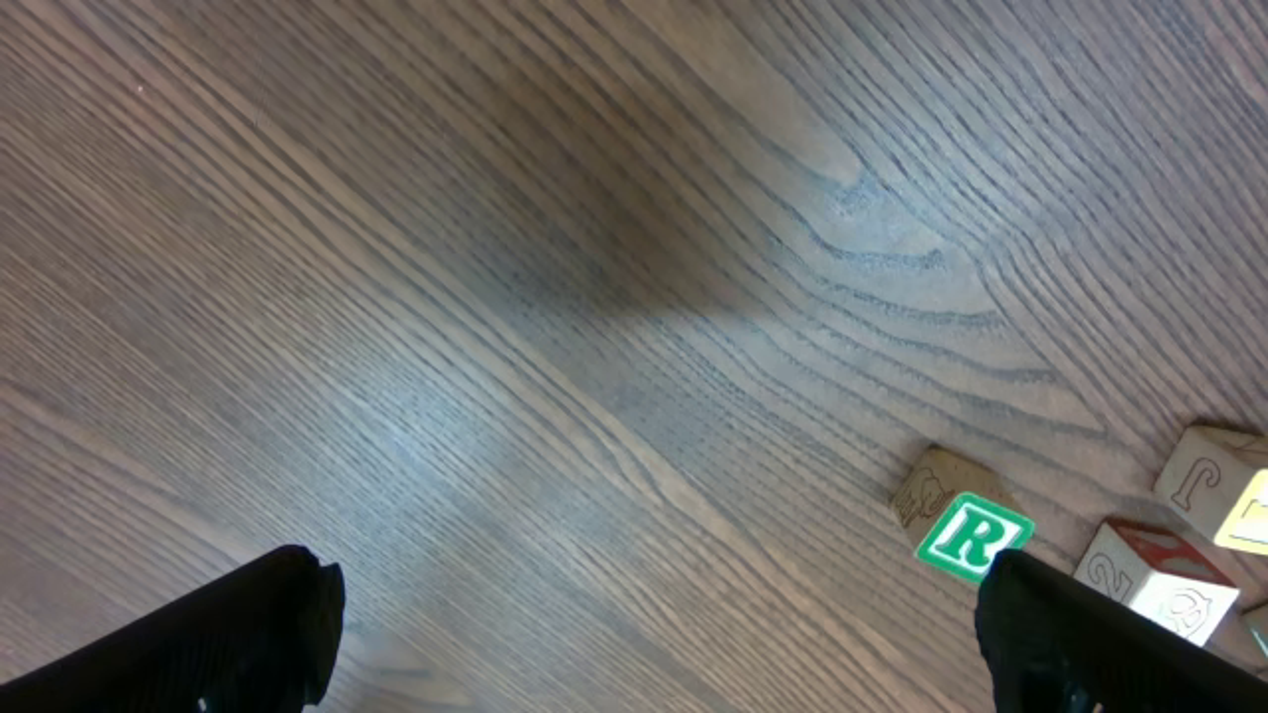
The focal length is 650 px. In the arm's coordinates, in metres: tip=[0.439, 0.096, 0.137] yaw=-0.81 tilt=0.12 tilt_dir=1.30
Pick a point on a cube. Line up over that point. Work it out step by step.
Cube: pixel (1142, 565)
Spot straight below the gripper: (660, 314)
Gap right in the picture ≈ 0.172 m
Gap up in the picture ≈ -0.078 m
Picture right, in the arm's axes = (cos(yaw), sin(yaw)) = (cos(-0.81), sin(-0.81)) = (0.689, -0.724)
Picture up, in the arm's axes = (-sin(yaw), cos(yaw)) = (0.724, 0.689)
Move = gap right × picture right + gap up × picture up = 0.172 × (0.689, -0.724) + (-0.078) × (0.724, 0.689) = (0.062, -0.178) m
New position = tip + move = (0.439, 0.096) + (0.062, -0.178) = (0.501, -0.082) m
Length of the move = √(0.062² + (-0.178)²) = 0.188 m
Lined up before moving (within 0.02 m)? 0.188 ≥ 0.02, so no
